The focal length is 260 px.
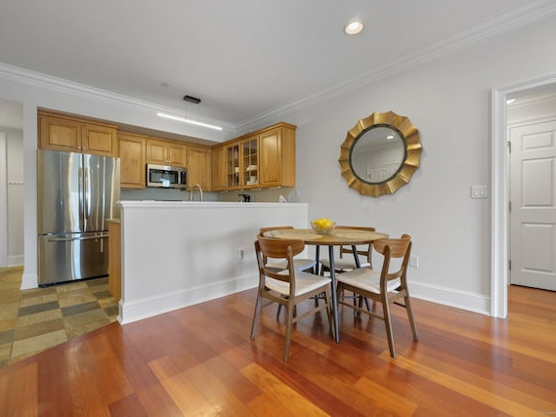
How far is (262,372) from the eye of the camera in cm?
155

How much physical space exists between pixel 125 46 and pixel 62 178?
1847 millimetres

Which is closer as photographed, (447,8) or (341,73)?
(447,8)

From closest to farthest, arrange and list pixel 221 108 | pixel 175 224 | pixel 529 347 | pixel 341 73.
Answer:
pixel 529 347
pixel 175 224
pixel 341 73
pixel 221 108

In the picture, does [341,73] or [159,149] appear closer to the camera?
[341,73]

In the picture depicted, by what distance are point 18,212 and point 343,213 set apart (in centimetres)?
544

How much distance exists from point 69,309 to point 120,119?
2.63 m

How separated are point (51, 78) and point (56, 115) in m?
0.45

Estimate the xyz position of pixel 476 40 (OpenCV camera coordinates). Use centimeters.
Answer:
(183, -155, 240)

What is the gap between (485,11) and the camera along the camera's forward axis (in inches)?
84.8

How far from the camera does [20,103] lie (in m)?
3.09

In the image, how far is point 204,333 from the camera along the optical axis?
79.5 inches

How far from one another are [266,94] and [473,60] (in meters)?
2.41

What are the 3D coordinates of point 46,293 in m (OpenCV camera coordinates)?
(-2.67, 0.98, 2.98)

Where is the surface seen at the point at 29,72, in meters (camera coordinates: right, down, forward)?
(-2.92, -1.60, 3.03)

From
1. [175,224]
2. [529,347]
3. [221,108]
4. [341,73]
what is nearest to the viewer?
[529,347]

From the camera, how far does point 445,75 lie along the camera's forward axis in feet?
8.55

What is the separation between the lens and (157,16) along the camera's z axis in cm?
218

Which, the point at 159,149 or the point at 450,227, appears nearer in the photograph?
the point at 450,227

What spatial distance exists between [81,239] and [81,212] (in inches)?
14.3

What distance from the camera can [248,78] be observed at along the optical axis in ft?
10.8

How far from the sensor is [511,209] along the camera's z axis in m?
3.29

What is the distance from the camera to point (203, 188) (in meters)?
5.11
